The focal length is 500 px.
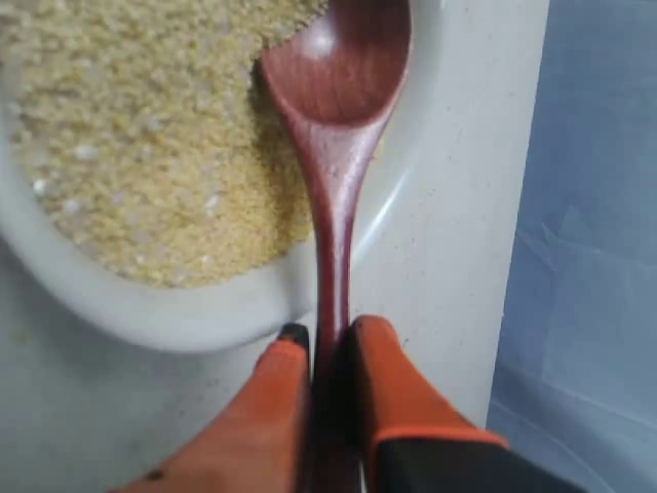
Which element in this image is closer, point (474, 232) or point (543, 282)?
point (474, 232)

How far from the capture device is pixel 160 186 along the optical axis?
0.336 feet

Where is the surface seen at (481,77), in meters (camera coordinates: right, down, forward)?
(0.094, -0.090, 0.308)

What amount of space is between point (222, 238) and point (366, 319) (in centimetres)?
4.0

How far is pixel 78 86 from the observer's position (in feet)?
0.269

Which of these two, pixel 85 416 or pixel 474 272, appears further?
pixel 474 272

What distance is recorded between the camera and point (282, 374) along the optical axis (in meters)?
0.092

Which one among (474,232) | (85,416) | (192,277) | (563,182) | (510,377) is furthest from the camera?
(510,377)

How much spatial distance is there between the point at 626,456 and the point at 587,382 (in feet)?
0.360

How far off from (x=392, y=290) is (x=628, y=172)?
0.319m

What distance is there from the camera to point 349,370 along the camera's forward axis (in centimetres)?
10.7

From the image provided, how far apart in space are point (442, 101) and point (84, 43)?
228mm

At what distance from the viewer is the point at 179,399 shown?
196 mm

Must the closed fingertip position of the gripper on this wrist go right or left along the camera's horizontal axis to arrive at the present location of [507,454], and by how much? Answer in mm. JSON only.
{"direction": "right", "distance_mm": 22}

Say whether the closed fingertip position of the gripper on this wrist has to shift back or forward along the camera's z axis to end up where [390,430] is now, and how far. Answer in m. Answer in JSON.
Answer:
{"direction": "back", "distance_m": 0.046}

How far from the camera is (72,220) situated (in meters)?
0.088

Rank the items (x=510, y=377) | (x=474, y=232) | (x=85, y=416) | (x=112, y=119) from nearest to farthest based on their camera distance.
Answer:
(x=112, y=119) < (x=85, y=416) < (x=474, y=232) < (x=510, y=377)

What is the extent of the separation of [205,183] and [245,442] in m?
0.060

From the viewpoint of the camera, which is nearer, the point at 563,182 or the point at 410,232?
the point at 410,232

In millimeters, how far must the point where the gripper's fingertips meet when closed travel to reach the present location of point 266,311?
23

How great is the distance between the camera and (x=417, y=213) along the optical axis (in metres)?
0.302

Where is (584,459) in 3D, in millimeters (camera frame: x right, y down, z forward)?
(345, 314, 684)

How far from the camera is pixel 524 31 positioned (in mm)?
335

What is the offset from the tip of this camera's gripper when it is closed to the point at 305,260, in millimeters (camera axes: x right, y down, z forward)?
(-8, -24, 25)

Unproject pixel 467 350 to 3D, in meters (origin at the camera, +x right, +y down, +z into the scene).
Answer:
(0.130, 0.116, 0.471)

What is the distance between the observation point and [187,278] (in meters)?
0.117
